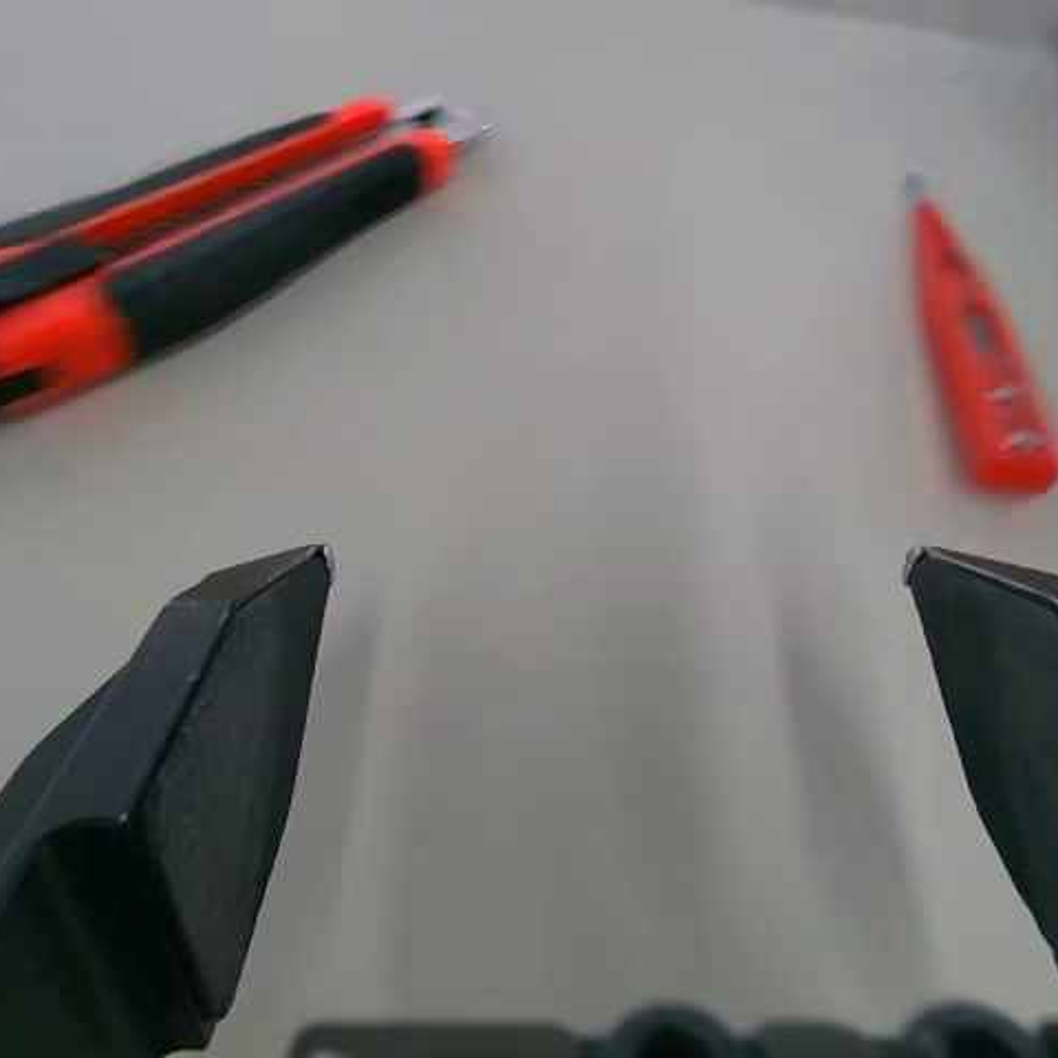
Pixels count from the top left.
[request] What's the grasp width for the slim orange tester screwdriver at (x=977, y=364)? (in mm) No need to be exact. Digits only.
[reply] 19
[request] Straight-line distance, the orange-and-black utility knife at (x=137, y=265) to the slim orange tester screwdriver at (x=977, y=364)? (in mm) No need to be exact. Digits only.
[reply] 164
